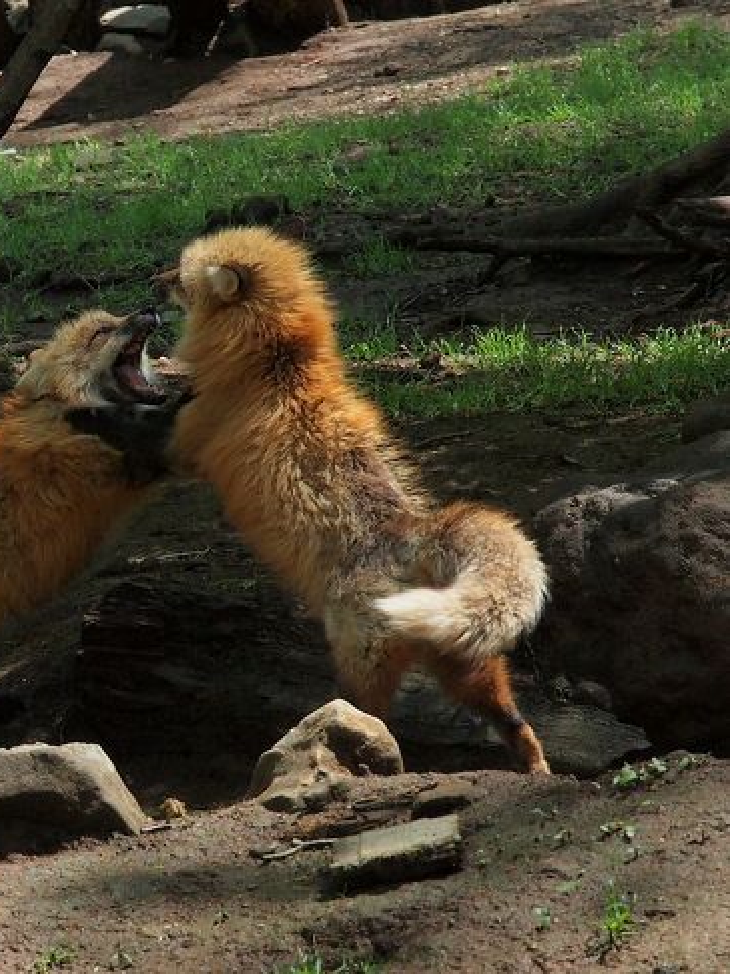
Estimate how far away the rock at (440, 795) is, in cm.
978.1
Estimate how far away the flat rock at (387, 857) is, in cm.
897.7
